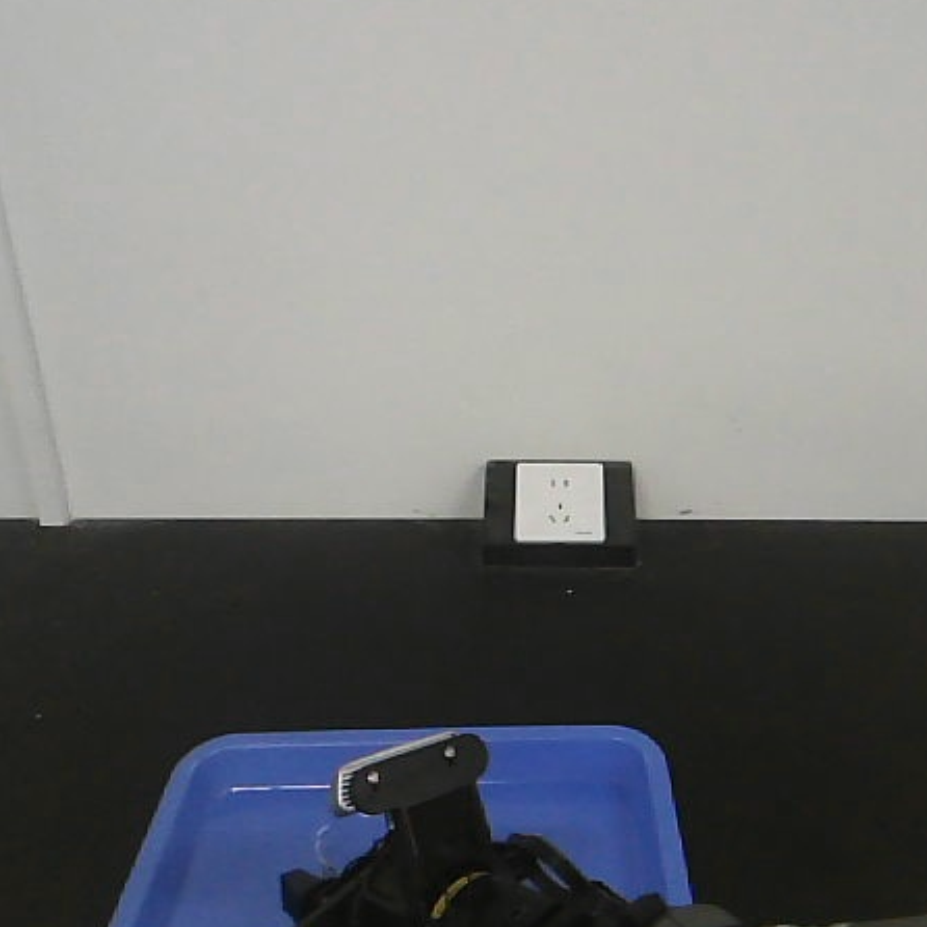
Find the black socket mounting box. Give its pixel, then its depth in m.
(537, 514), 0.972 m
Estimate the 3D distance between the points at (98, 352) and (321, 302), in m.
0.229
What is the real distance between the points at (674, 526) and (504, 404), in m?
0.215
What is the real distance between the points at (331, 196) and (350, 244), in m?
0.045
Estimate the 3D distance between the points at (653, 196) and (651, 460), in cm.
26.1
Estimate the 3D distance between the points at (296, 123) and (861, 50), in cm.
49.0
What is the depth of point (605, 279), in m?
0.946
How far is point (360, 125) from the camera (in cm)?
88.9
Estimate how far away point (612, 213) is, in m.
0.923
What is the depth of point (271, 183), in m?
0.909
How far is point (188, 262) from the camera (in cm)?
94.4
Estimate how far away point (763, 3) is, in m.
0.852
